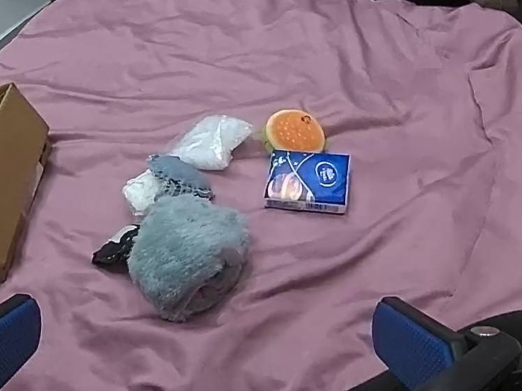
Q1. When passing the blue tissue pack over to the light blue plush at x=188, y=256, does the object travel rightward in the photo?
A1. No

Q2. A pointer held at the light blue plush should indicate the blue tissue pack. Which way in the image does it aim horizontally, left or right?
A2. Right

